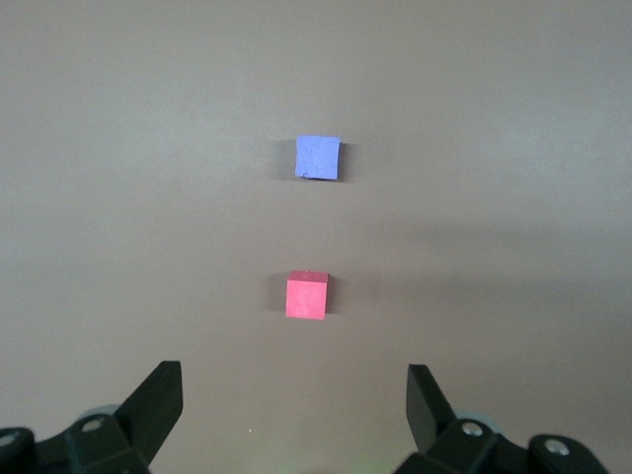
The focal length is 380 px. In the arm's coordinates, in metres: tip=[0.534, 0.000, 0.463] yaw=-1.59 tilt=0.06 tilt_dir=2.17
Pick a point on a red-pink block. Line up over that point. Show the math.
Red-pink block: pixel (306, 301)
Going straight down, the gripper lands at: (326, 244)
Offset right in the picture ≈ -0.029 m
Offset up in the picture ≈ -0.081 m
Picture right, in the arm's axes = (cos(yaw), sin(yaw)) = (cos(-1.59), sin(-1.59)) = (-0.019, -1.000)
Picture up, in the arm's axes = (-sin(yaw), cos(yaw)) = (1.000, -0.019)
Move = offset right * picture right + offset up * picture up = -0.029 * (-0.019, -1.000) + (-0.081) * (1.000, -0.019) = (-0.080, 0.031) m
New position = tip + move = (0.534, 0.000) + (-0.080, 0.031) = (0.454, 0.031) m
Length of the move = sqrt((-0.080)^2 + 0.031^2) = 0.086 m
Lined up already (within 0.02 m)? 0.086 >= 0.02, so no
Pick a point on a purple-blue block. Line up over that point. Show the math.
Purple-blue block: pixel (317, 152)
Going straight down, the gripper lands at: (326, 244)
Offset right in the picture ≈ -0.009 m
Offset up in the picture ≈ 0.142 m
Picture right, in the arm's axes = (cos(yaw), sin(yaw)) = (cos(-1.59), sin(-1.59)) = (-0.019, -1.000)
Picture up, in the arm's axes = (-sin(yaw), cos(yaw)) = (1.000, -0.019)
Move = offset right * picture right + offset up * picture up = -0.009 * (-0.019, -1.000) + 0.142 * (1.000, -0.019) = (0.142, 0.006) m
New position = tip + move = (0.534, 0.000) + (0.142, 0.006) = (0.676, 0.006) m
Length of the move = sqrt(0.142^2 + 0.006^2) = 0.142 m
Lined up already (within 0.02 m)? 0.142 >= 0.02, so no
